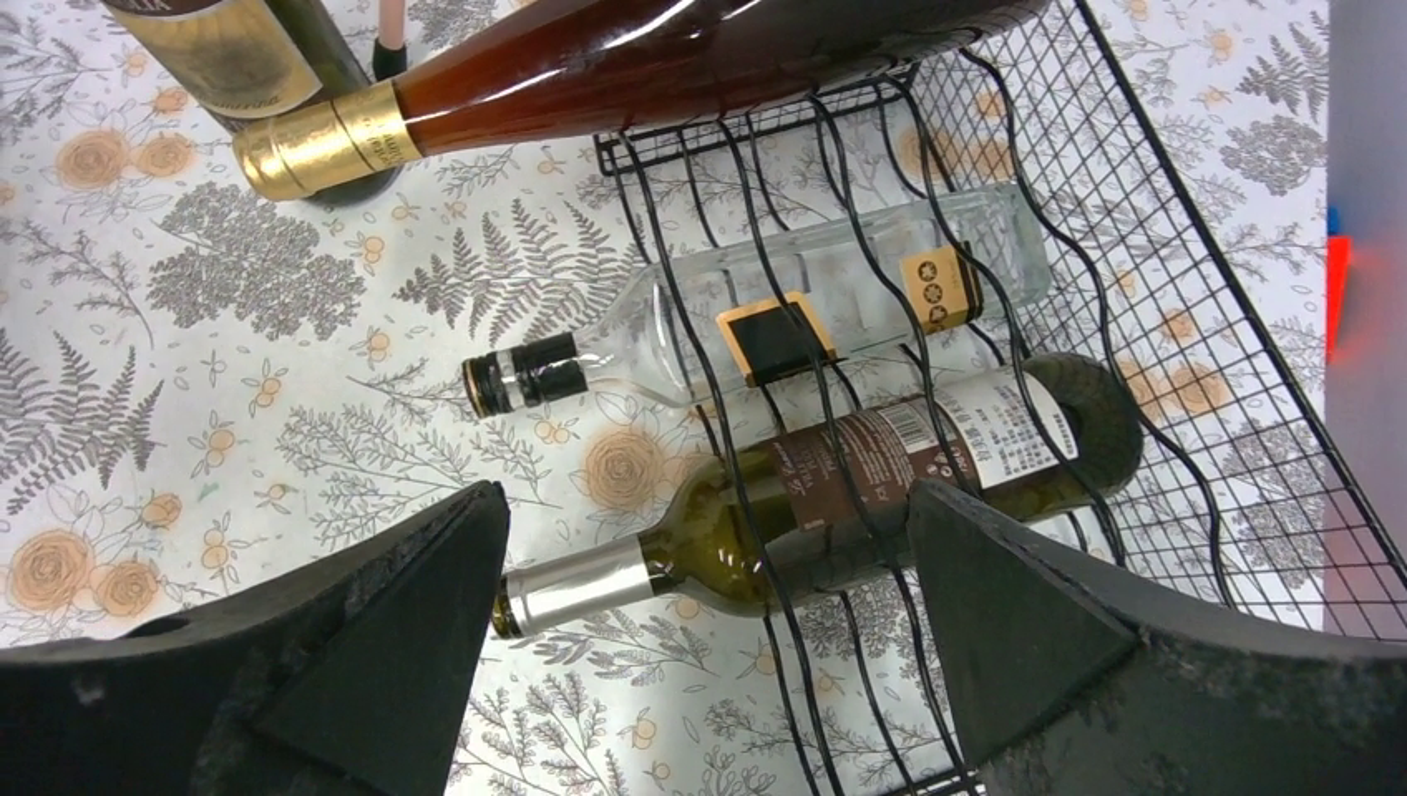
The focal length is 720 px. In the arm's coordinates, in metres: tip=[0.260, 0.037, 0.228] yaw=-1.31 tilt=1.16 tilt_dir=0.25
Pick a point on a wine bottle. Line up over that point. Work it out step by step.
Wine bottle: pixel (691, 556)
Where the gripper would land: (703, 555)
Offset right in the picture ≈ -0.005 m
Offset up in the picture ≈ -0.001 m
Picture right, in the arm's axes = (cos(yaw), sin(yaw)) = (cos(-1.31), sin(-1.31)) = (0.258, -0.966)
Picture up, in the arm's axes = (-sin(yaw), cos(yaw)) = (0.966, 0.258)
Move = offset right × picture right + offset up × picture up = -0.005 × (0.258, -0.966) + (-0.001) × (0.966, 0.258) = (-0.002, 0.005) m
New position = tip + move = (0.260, 0.037) + (-0.002, 0.005) = (0.258, 0.042) m
Distance to move = √((-0.002)² + 0.005²) = 0.005 m
Lined up before the move (within 0.02 m)? 0.005 < 0.02, so yes
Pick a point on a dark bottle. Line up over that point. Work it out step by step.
Dark bottle: pixel (256, 53)
Where the gripper would land: (703, 555)
Offset right in the picture ≈ -0.190 m
Offset up in the picture ≈ 0.204 m
Picture right, in the arm's axes = (cos(yaw), sin(yaw)) = (cos(-1.31), sin(-1.31)) = (0.258, -0.966)
Picture up, in the arm's axes = (-sin(yaw), cos(yaw)) = (0.966, 0.258)
Move = offset right × picture right + offset up × picture up = -0.190 × (0.258, -0.966) + 0.204 × (0.966, 0.258) = (0.148, 0.236) m
New position = tip + move = (0.260, 0.037) + (0.148, 0.236) = (0.408, 0.273) m
Distance to move = √(0.148² + 0.236²) = 0.279 m
Lined up before the move (within 0.02 m)? 0.279 ≥ 0.02, so no
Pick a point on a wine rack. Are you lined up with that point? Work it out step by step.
Wine rack: pixel (1243, 523)
Where the gripper would land: (703, 555)
Offset right in the picture ≈ 0.289 m
Offset up in the picture ≈ 0.022 m
Picture right, in the arm's axes = (cos(yaw), sin(yaw)) = (cos(-1.31), sin(-1.31)) = (0.258, -0.966)
Picture up, in the arm's axes = (-sin(yaw), cos(yaw)) = (0.966, 0.258)
Move = offset right × picture right + offset up × picture up = 0.289 × (0.258, -0.966) + 0.022 × (0.966, 0.258) = (0.096, -0.273) m
New position = tip + move = (0.260, 0.037) + (0.096, -0.273) = (0.356, -0.236) m
Distance to move = √(0.096² + (-0.273)²) = 0.289 m
Lined up (within 0.02 m)? 0.289 ≥ 0.02, so no
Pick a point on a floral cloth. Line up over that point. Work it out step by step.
Floral cloth: pixel (241, 332)
Where the gripper would land: (703, 555)
Offset right in the picture ≈ -0.255 m
Offset up in the picture ≈ 0.125 m
Picture right, in the arm's axes = (cos(yaw), sin(yaw)) = (cos(-1.31), sin(-1.31)) = (0.258, -0.966)
Picture up, in the arm's axes = (-sin(yaw), cos(yaw)) = (0.966, 0.258)
Move = offset right × picture right + offset up × picture up = -0.255 × (0.258, -0.966) + 0.125 × (0.966, 0.258) = (0.055, 0.279) m
New position = tip + move = (0.260, 0.037) + (0.055, 0.279) = (0.315, 0.316) m
Distance to move = √(0.055² + 0.279²) = 0.284 m
Lined up before the move (within 0.02 m)? 0.284 ≥ 0.02, so no
